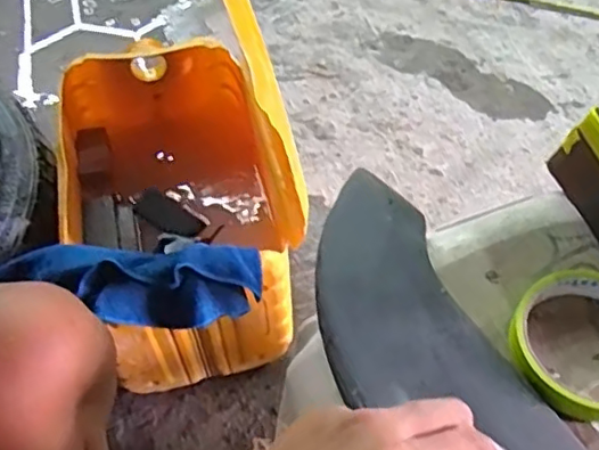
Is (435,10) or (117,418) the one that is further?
(435,10)

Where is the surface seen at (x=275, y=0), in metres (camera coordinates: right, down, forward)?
(-0.048, -0.460, 1.374)

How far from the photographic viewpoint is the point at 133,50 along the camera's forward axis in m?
0.885

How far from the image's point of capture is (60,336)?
39.3cm

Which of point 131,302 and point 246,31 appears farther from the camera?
point 131,302

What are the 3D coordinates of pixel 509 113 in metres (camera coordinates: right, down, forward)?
(0.370, -0.195, 1.151)

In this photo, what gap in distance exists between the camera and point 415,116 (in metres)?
1.139

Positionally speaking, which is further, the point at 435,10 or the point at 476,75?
the point at 435,10

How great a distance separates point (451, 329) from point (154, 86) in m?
0.679

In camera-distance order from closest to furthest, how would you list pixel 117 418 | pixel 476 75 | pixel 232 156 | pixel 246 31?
pixel 246 31
pixel 117 418
pixel 232 156
pixel 476 75

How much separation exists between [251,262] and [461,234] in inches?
11.35

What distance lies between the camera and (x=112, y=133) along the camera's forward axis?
3.265 ft

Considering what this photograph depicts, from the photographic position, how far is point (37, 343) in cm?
38.5

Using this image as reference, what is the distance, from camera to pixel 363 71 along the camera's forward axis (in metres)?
1.226

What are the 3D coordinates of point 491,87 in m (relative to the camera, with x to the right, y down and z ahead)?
(0.348, -0.249, 1.189)

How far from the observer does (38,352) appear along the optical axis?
15.10 inches

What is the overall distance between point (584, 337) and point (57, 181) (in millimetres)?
620

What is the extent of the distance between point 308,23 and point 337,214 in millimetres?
978

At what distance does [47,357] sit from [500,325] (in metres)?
0.262

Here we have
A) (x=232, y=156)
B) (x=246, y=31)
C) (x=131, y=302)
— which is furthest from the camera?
(x=232, y=156)

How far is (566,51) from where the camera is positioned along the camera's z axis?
1.238m

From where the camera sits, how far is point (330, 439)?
0.877 ft

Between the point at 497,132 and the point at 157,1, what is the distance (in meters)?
0.733
